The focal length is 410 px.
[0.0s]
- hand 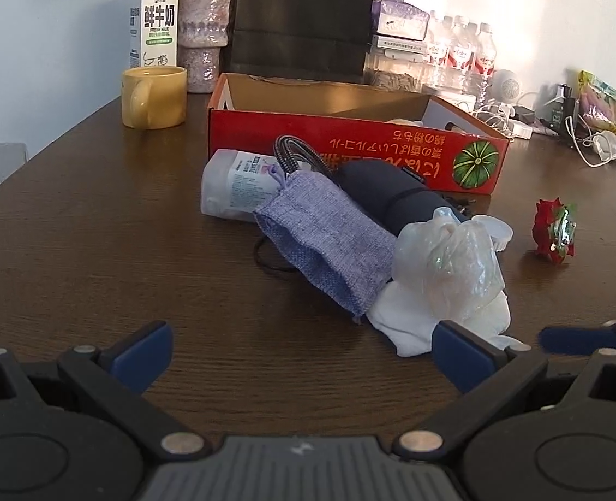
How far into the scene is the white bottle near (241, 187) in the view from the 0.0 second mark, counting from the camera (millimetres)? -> 303 mm
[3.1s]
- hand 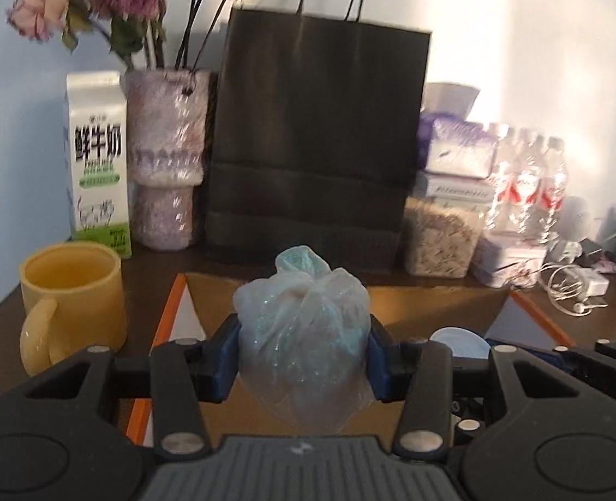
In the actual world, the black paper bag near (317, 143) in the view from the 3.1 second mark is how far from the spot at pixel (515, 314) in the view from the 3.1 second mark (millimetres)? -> 303 mm
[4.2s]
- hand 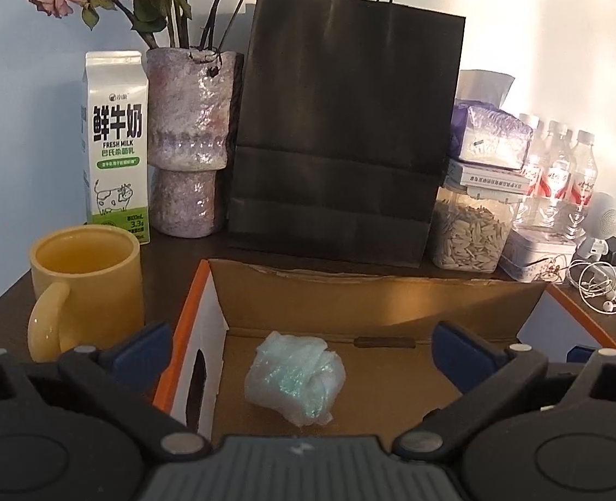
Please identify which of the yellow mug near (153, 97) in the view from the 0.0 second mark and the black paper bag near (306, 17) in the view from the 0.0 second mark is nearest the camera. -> the yellow mug
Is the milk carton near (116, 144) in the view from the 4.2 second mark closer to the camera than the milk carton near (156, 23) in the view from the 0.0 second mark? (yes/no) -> yes
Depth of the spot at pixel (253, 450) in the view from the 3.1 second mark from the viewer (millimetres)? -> 59 mm
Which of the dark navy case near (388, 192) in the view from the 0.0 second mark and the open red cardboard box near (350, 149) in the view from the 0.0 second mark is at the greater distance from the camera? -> the open red cardboard box
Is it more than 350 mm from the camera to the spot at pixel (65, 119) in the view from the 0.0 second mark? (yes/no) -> yes
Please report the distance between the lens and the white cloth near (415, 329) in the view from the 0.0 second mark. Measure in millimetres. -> 227 mm
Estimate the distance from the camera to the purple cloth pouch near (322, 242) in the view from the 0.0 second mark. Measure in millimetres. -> 231 mm
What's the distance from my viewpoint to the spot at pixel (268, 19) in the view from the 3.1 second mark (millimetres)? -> 433 mm
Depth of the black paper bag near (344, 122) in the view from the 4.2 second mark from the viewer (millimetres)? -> 459 mm
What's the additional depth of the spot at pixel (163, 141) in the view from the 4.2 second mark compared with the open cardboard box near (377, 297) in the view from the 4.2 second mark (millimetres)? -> 103 mm
